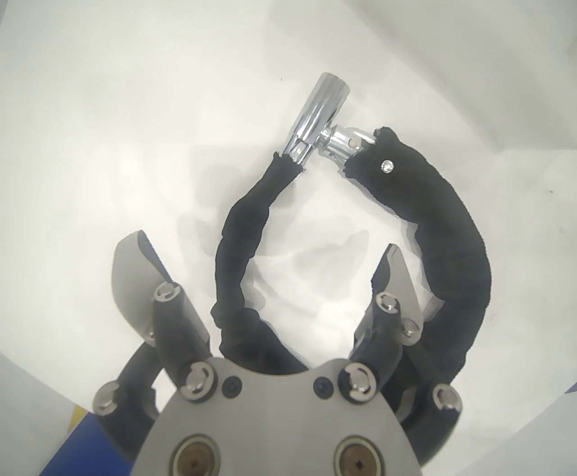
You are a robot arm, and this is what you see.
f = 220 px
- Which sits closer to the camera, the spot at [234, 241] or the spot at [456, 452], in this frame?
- the spot at [234, 241]
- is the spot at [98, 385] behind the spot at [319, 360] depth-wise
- yes
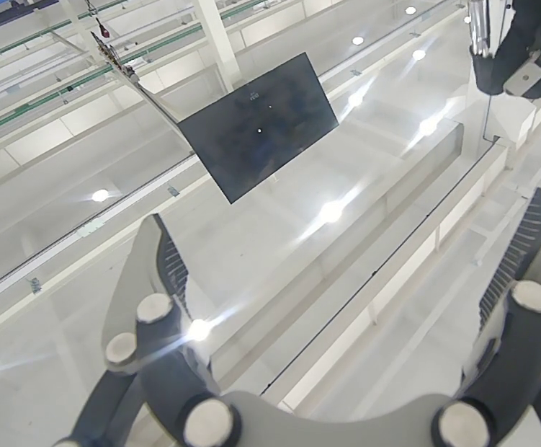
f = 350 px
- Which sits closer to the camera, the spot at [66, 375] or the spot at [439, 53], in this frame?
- the spot at [66, 375]
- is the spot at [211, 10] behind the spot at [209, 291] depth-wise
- no
